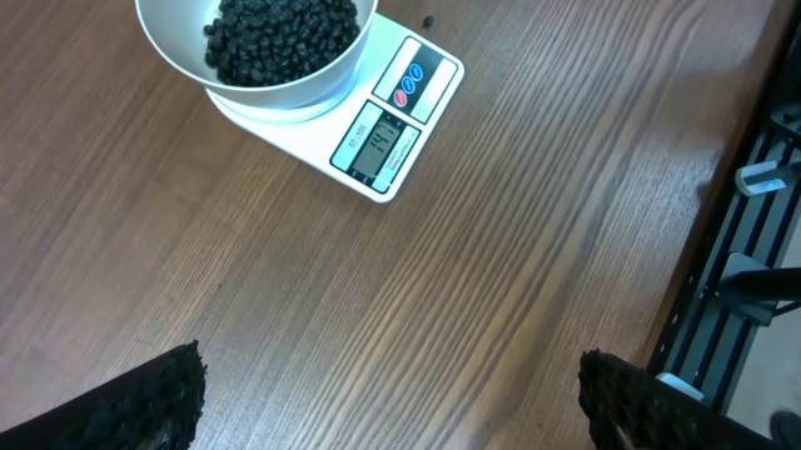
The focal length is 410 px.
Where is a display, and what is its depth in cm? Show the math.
Location: (384, 135)
Opposite edges: (363, 172), (391, 123)
Size in the image = √((391 − 363)² + (172 − 123)²) = 56 px
Real size ≈ 5.0 cm
Distance = focal length × real size ÷ size in the image = 410 × 5.0 ÷ 56 = 36.6 cm
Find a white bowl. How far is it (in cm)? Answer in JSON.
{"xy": [173, 19], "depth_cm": 29.6}
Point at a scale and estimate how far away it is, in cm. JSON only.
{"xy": [357, 135], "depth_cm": 34.6}
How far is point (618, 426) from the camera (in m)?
0.08
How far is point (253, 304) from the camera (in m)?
0.34
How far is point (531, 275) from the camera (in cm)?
35.5
